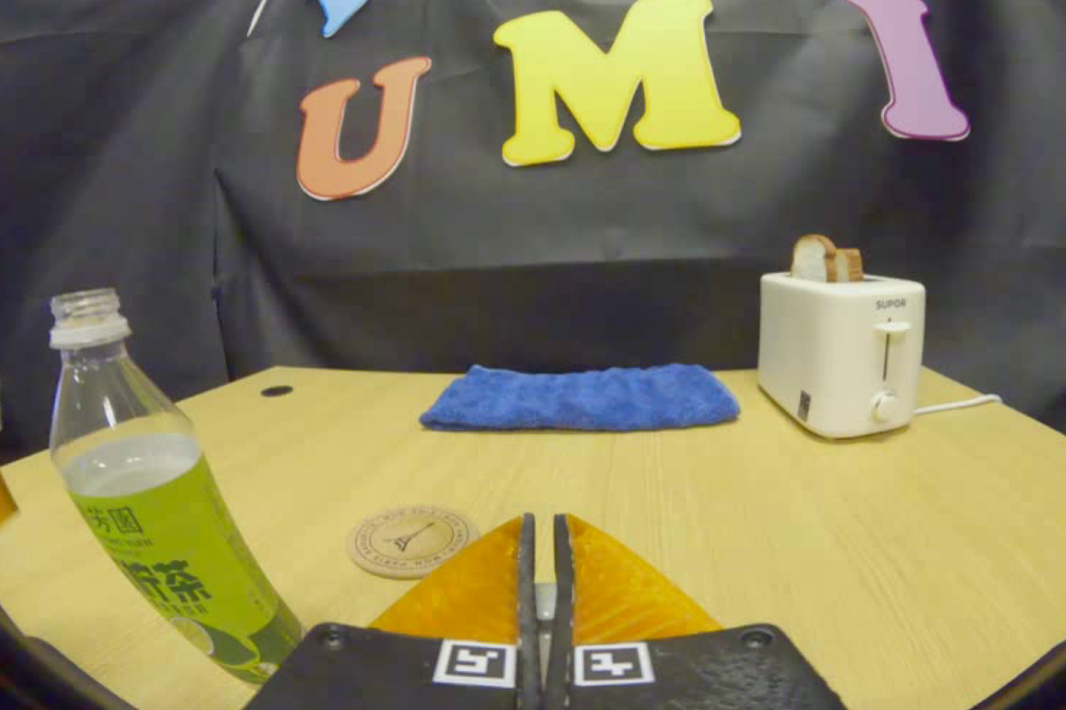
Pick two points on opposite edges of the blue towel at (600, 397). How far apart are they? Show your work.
Physical size: about 34.5 cm
Edge pixels: (436, 399), (734, 397)
Apparent size = sqrt((734 - 436)^2 + (399 - 397)^2) = 298 px
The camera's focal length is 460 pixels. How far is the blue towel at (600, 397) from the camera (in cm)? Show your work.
Depth = focal length * physical size / apparent size = 460 * 34.5 / 298 = 53.3 cm
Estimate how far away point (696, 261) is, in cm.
58.3
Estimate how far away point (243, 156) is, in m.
0.82
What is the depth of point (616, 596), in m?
0.09
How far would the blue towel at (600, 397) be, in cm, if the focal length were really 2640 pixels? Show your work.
Depth = focal length * physical size / apparent size = 2640 * 34.5 / 298 = 305.6 cm
